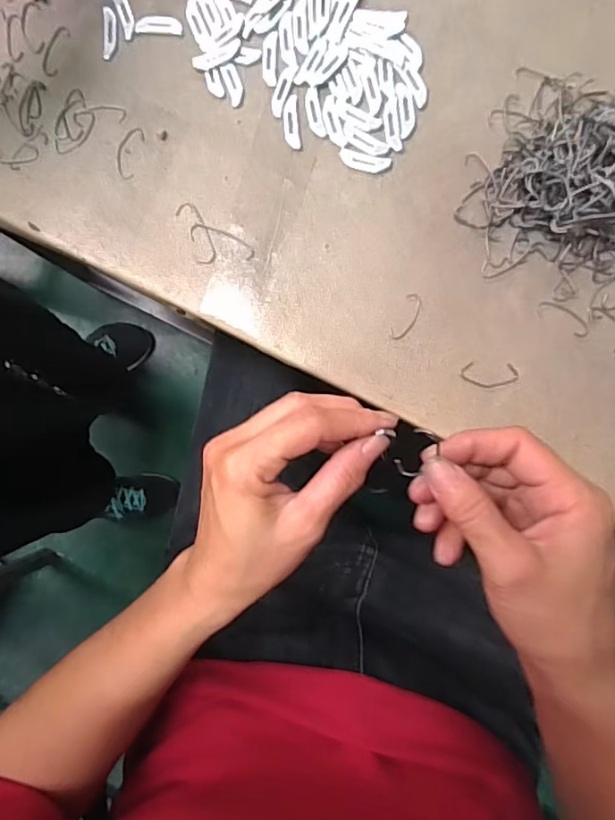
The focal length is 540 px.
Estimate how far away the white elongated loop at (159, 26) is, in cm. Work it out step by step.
Opposite edges: (134, 25), (183, 27)
True span ≈ 3.5 cm
Span in pixels = √((183 - 134)² + (27 - 25)²) = 49 px
Depth = focal length · true span / span in pixels = 540 · 3.5 / 49 = 38.6 cm
